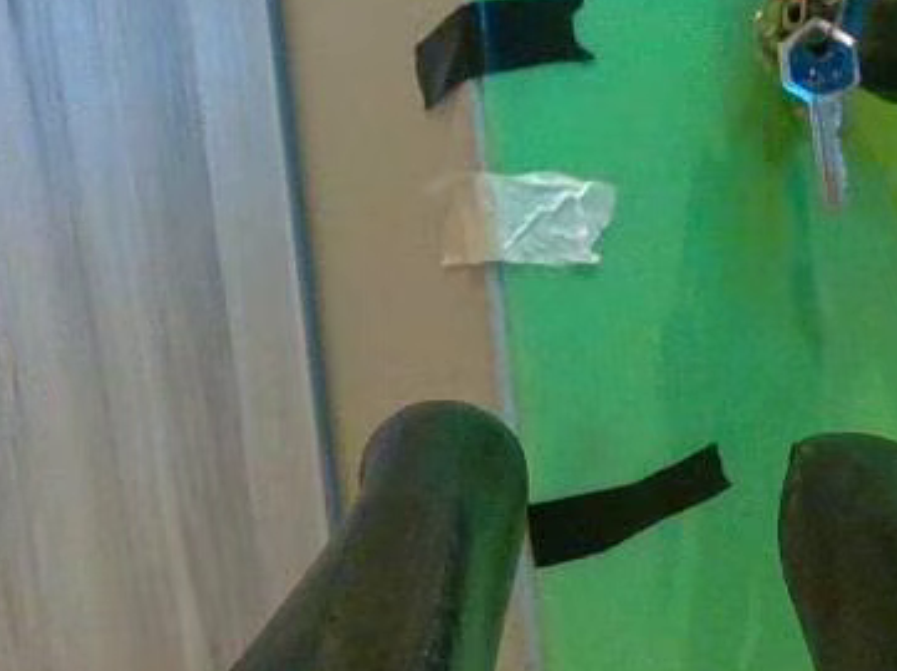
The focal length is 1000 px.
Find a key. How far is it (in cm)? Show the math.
Pixel: (821, 73)
Edges: (814, 21), (833, 209)
Size in pixels = sqrt((833 - 814)^2 + (209 - 21)^2) = 189 px
Actual size: about 4.5 cm
Depth = focal length * actual size / size in pixels = 1000 * 4.5 / 189 = 23.8 cm
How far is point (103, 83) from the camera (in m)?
0.315
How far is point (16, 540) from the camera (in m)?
0.320
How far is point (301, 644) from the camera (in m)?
0.065
